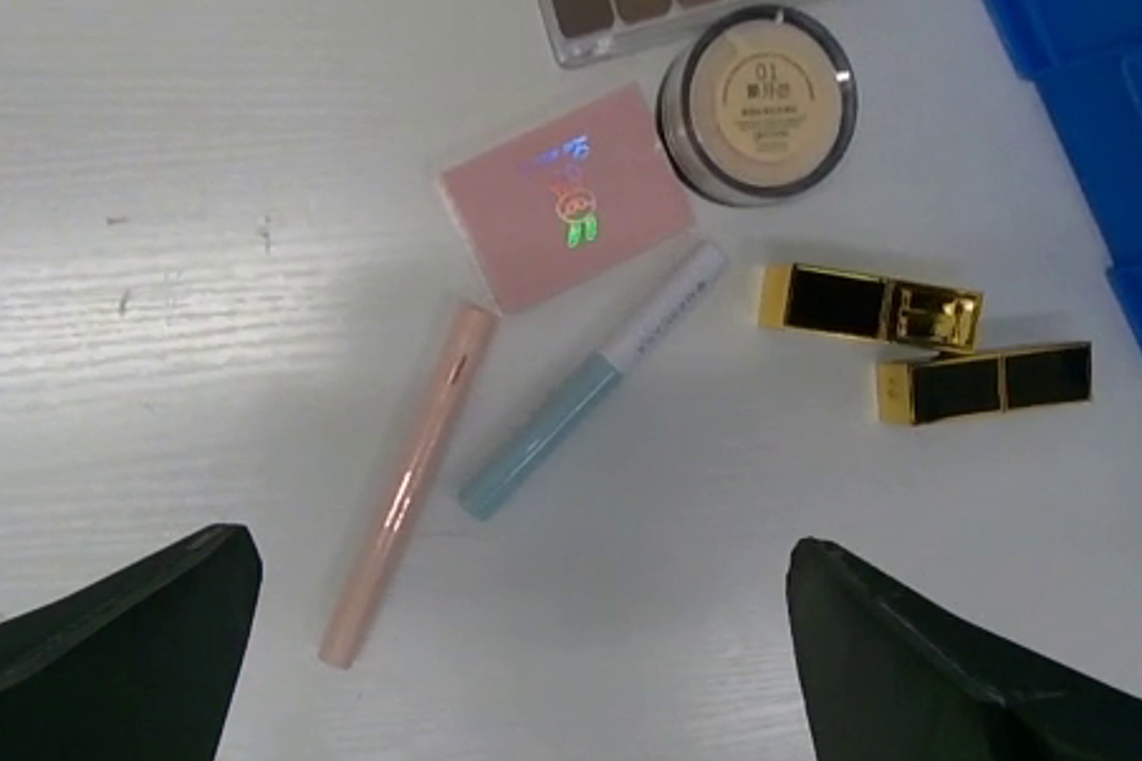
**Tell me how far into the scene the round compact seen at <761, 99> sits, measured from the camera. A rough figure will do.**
32 cm.

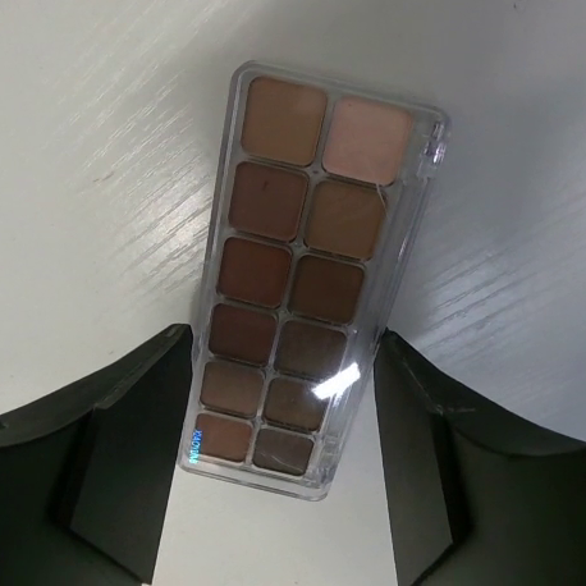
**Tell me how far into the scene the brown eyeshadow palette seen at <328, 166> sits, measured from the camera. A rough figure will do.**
12 cm.

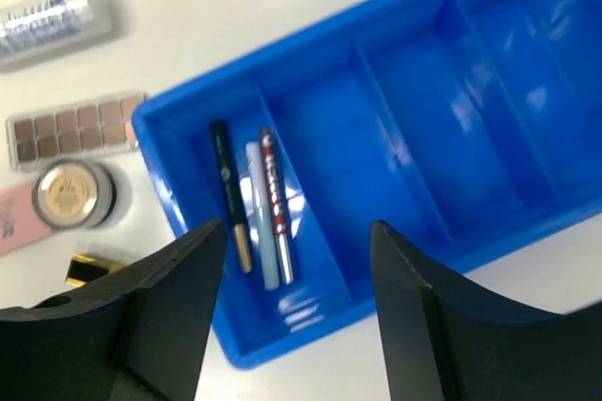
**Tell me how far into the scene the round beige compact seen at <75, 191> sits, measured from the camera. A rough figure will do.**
35 cm.

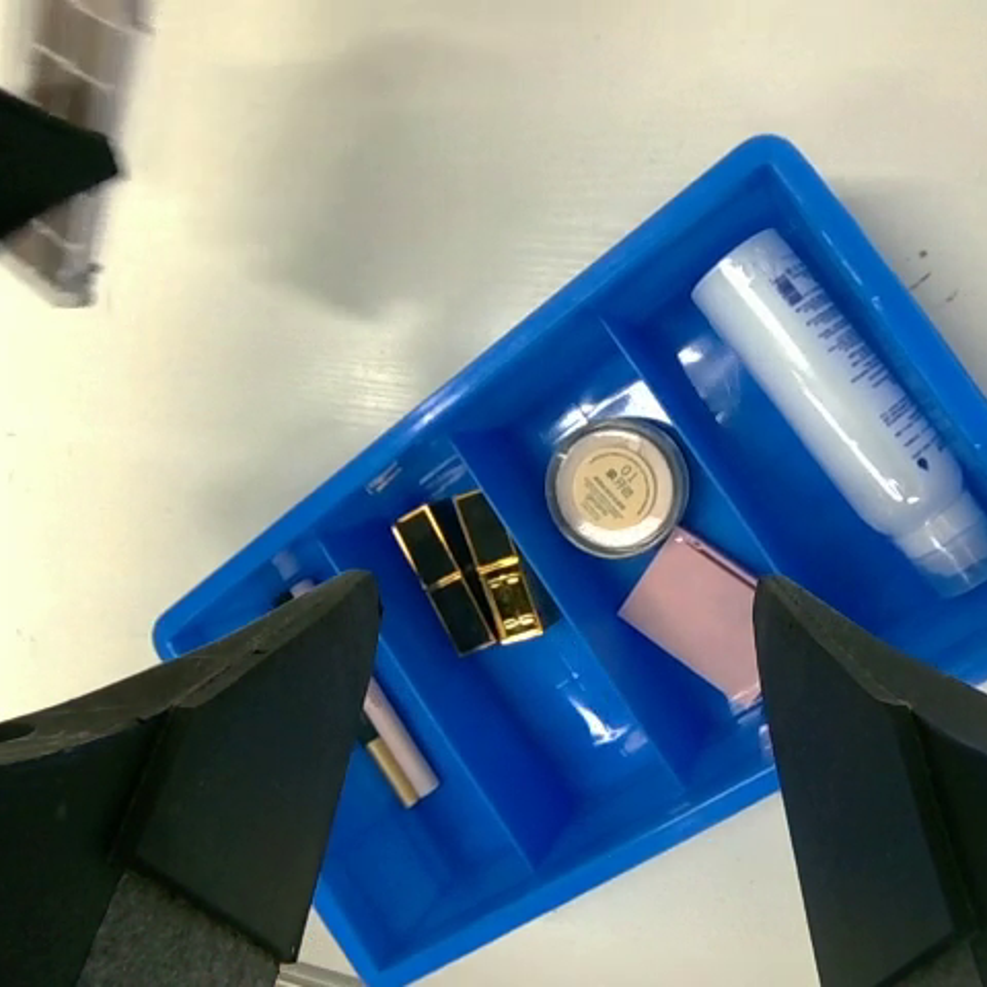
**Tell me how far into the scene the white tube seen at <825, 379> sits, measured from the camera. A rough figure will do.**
31 cm.

